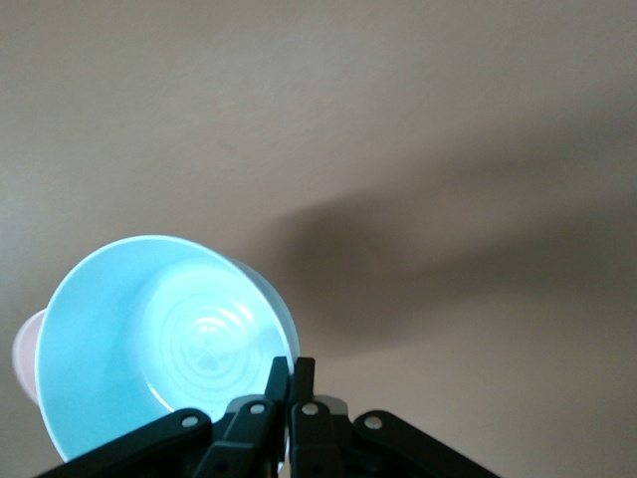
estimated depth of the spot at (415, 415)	12.3in
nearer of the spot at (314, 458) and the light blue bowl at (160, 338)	the spot at (314, 458)
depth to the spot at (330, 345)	12.1in
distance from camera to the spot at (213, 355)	7.7in
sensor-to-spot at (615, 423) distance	11.1in
